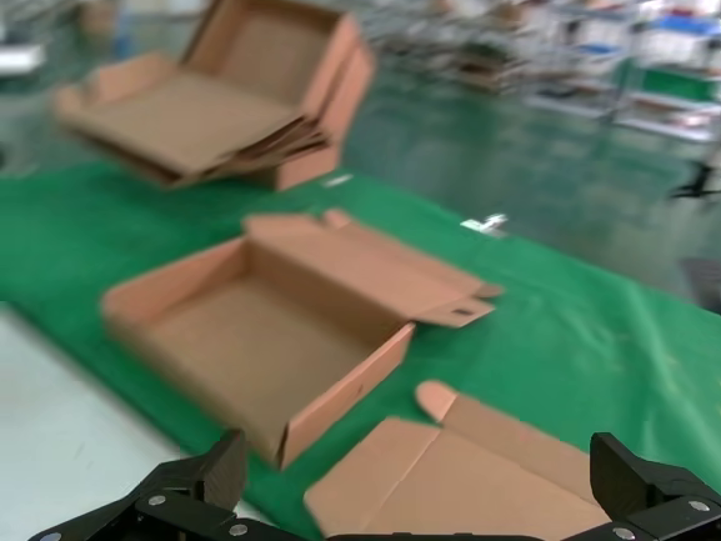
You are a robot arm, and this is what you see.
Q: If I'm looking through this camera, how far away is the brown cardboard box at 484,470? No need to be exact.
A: ~41 cm.
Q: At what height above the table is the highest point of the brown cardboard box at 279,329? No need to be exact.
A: ~5 cm.
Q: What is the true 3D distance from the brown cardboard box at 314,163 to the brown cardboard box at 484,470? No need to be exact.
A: ~64 cm.
